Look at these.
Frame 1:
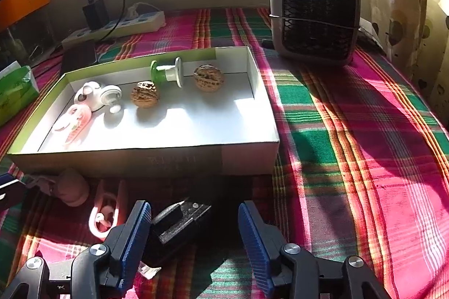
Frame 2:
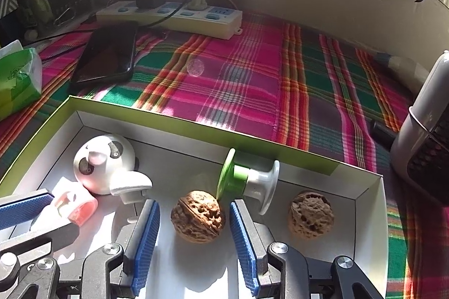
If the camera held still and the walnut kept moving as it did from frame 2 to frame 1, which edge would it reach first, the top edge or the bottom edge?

the top edge

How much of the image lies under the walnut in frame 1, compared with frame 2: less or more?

more

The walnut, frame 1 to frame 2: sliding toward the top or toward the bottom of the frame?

toward the bottom

